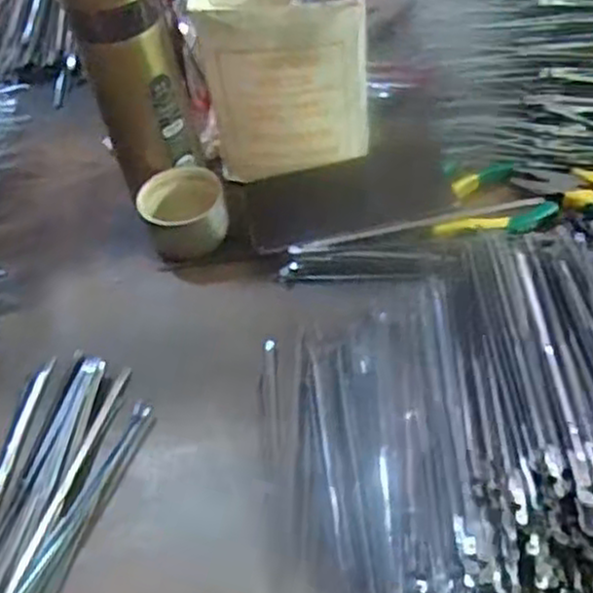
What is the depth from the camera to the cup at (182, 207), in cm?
58.3
